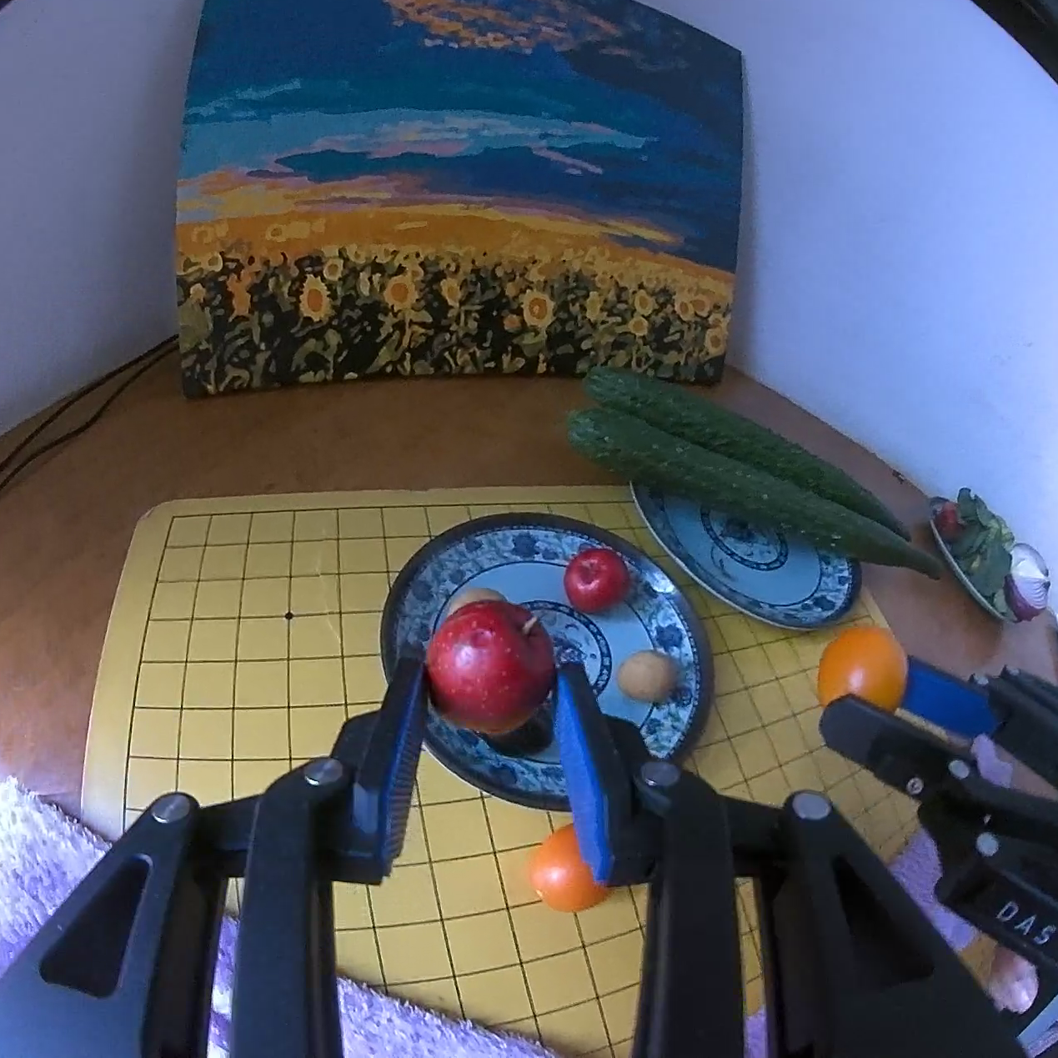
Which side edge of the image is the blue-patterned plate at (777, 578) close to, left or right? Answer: right
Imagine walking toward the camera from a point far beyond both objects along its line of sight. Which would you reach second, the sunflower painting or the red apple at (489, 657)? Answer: the red apple
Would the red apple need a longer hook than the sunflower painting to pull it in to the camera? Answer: no
